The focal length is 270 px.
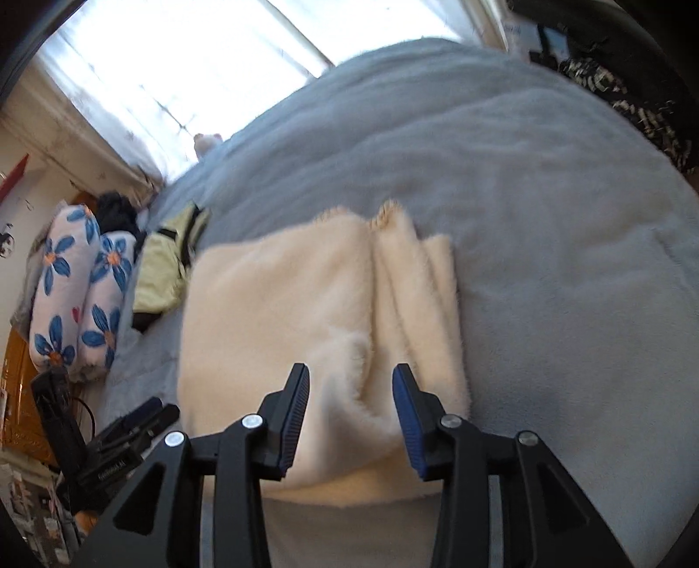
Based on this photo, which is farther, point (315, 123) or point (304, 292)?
point (315, 123)

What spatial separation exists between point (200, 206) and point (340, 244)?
24.65 inches

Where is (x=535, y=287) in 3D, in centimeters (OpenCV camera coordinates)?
(16.5, -1.2, 19.9)

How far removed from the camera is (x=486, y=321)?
210 mm

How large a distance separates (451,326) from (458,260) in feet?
0.28

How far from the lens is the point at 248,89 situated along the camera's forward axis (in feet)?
2.79

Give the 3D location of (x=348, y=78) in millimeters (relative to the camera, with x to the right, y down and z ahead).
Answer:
(-7, -679, 611)

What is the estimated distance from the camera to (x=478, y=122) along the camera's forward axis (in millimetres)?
319

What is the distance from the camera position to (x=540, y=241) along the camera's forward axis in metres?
0.21

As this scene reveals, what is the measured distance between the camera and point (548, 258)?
0.20 metres

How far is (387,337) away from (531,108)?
448 millimetres

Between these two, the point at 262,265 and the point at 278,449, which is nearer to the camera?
the point at 278,449

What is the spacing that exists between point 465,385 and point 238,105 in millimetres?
1357

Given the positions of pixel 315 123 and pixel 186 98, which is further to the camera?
pixel 186 98

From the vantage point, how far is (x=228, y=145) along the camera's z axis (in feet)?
2.79

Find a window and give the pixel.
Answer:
(175, 57)

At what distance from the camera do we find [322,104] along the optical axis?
596 mm

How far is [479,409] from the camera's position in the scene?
7.06 inches
